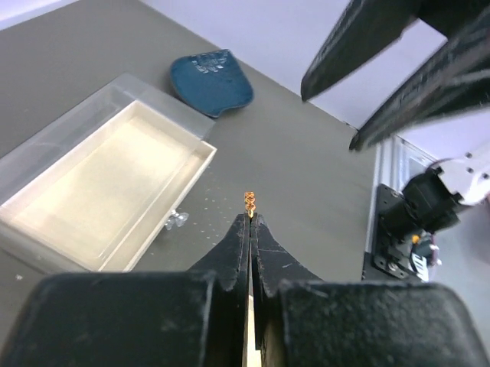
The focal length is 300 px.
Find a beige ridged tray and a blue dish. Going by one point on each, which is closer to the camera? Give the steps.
Beige ridged tray: at (99, 206), depth ≈ 34.0 cm
Blue dish: at (210, 82), depth ≈ 58.4 cm
Compare the depths: 34.0 < 58.4
Answer: beige ridged tray
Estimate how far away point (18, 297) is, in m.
0.300
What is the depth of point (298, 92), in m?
0.705
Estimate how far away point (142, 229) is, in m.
0.329
